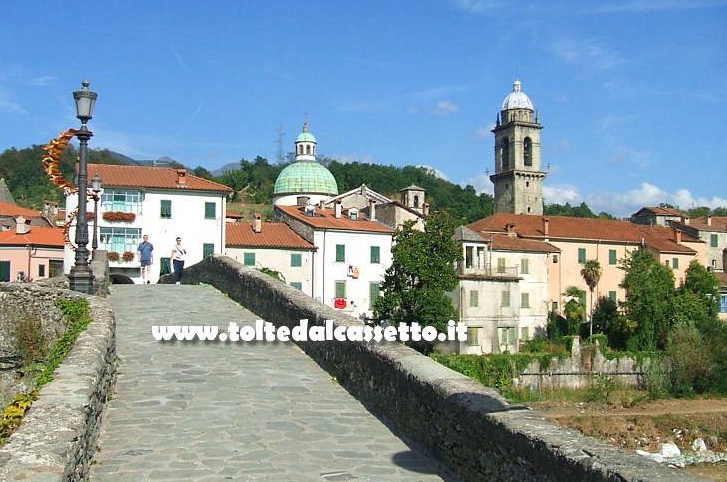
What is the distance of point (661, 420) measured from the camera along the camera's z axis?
137 feet

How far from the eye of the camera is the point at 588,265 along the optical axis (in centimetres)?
6686

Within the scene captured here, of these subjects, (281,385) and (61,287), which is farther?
(61,287)

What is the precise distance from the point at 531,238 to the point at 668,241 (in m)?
16.3

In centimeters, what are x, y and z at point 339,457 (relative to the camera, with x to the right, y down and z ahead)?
(-25, 227, 803)

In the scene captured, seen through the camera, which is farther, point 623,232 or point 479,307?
point 623,232

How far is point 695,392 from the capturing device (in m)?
48.7

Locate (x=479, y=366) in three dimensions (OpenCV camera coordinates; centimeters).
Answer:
(703, 761, 4658)

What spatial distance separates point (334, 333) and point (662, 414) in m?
36.2

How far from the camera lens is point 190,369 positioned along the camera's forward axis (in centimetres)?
1171

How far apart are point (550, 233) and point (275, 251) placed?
26.4 meters

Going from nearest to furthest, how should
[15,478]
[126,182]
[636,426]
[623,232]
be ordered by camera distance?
[15,478] → [636,426] → [126,182] → [623,232]

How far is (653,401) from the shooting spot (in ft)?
156

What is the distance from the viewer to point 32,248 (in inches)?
2053

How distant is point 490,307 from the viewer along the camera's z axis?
55.8 metres

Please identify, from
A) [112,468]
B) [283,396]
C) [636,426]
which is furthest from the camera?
[636,426]

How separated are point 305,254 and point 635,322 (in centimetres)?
2470

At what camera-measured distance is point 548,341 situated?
57.8 meters

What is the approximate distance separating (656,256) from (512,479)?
6855 centimetres

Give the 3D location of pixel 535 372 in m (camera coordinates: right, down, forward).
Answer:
(11.03, 8.43, 49.29)

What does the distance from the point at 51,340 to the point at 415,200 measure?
62.3 m

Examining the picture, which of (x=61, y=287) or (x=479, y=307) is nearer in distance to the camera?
(x=61, y=287)

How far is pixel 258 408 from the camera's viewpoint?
9.73 meters
